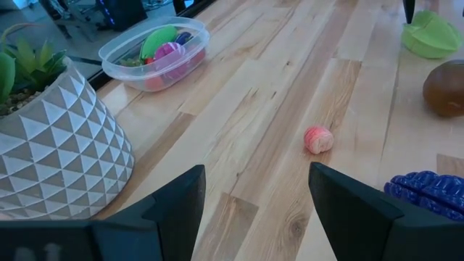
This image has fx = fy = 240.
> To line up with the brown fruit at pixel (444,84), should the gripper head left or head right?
right
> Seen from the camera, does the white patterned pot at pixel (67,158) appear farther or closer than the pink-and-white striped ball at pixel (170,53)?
closer
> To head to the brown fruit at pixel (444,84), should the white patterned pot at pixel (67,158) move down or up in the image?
up
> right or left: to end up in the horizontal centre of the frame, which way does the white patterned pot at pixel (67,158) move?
right
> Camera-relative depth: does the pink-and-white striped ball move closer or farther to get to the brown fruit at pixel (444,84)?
closer
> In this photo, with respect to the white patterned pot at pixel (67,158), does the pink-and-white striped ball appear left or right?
right
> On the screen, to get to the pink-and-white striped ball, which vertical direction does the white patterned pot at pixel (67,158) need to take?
up
